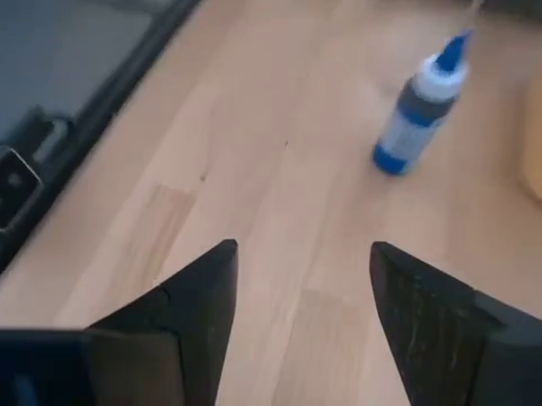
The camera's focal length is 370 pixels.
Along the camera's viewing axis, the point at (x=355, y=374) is 8.6 inches out.
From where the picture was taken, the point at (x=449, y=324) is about 2.6 inches away.
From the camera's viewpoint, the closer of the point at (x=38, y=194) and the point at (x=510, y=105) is the point at (x=38, y=194).
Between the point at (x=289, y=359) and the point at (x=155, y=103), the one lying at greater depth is the point at (x=155, y=103).
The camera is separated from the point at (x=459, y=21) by 16.5 inches.
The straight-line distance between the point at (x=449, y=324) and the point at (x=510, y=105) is 14.5 inches.
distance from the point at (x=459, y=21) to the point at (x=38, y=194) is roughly 18.1 inches
